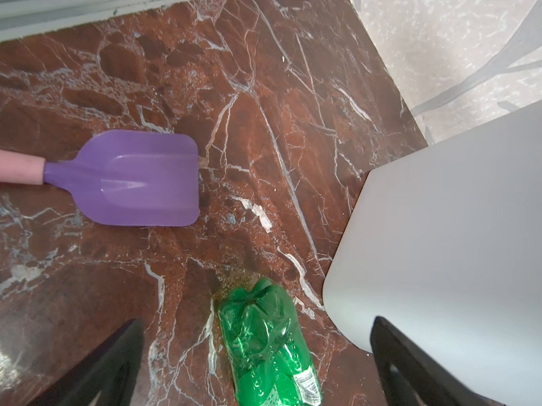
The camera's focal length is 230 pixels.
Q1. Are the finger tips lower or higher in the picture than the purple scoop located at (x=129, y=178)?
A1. lower

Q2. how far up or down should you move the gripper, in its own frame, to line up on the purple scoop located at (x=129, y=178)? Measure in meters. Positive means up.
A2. 0.023

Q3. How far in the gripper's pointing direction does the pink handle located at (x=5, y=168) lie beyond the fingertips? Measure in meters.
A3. 0.071

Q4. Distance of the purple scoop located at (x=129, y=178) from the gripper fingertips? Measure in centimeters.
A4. 14.7

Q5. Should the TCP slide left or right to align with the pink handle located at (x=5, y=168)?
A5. left

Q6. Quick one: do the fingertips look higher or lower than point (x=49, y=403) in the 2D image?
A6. higher

